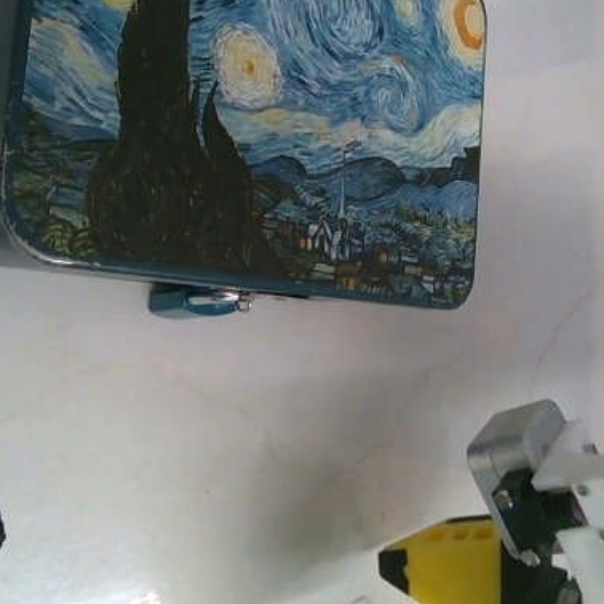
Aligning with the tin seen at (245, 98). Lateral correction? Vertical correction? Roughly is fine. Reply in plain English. 16 mm left and 40 mm up to line up with the tin seen at (245, 98).
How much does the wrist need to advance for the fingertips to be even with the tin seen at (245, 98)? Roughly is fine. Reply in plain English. I'd say 109 mm.
